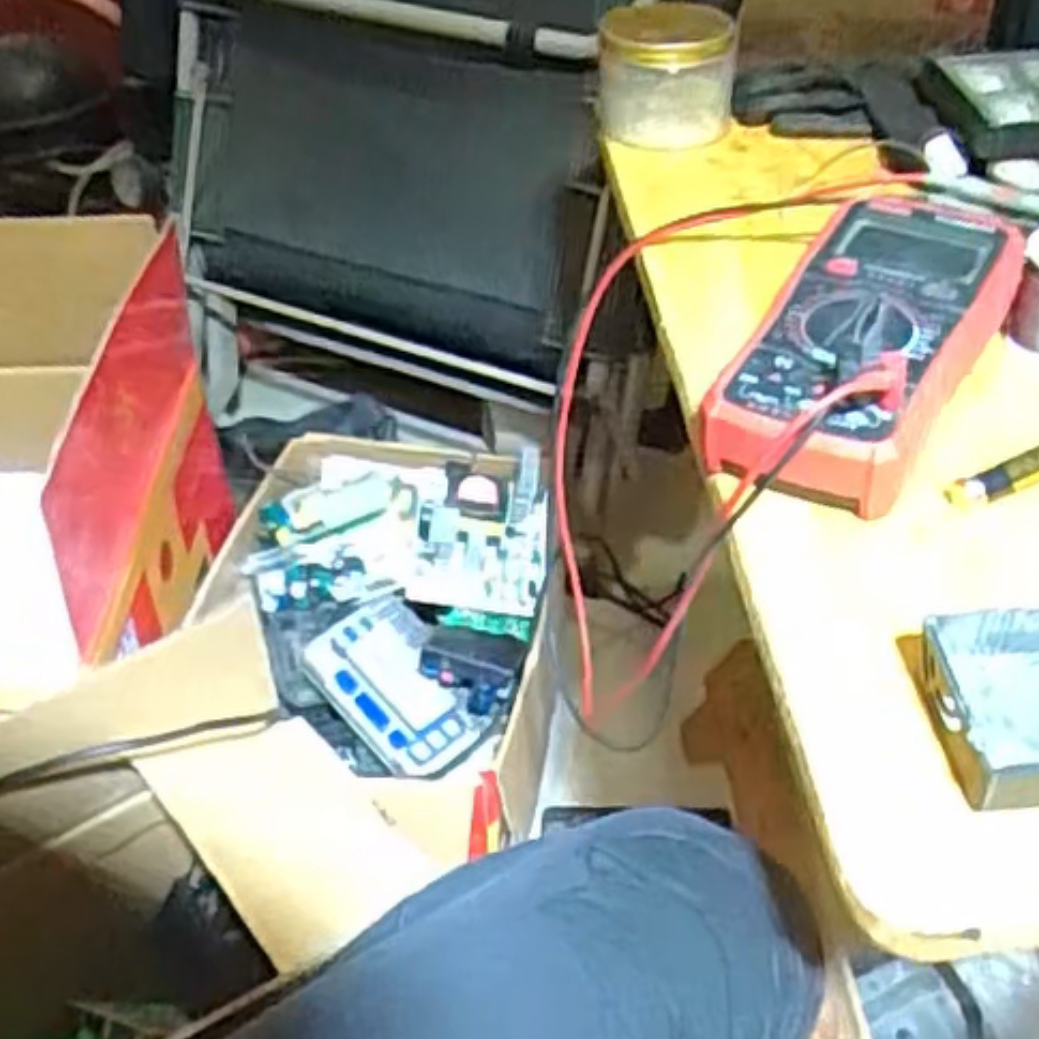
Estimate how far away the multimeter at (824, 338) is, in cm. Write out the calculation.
Edge pixels: (958, 208), (786, 490)
Real size ~ 14.6 cm
Size in the image = sqrt((958 - 786)**2 + (490 - 208)**2) = 330 px
Focal length ~ 1260 px
Depth = focal length * real size / size in the image = 1260 * 14.6 / 330 = 55.7 cm
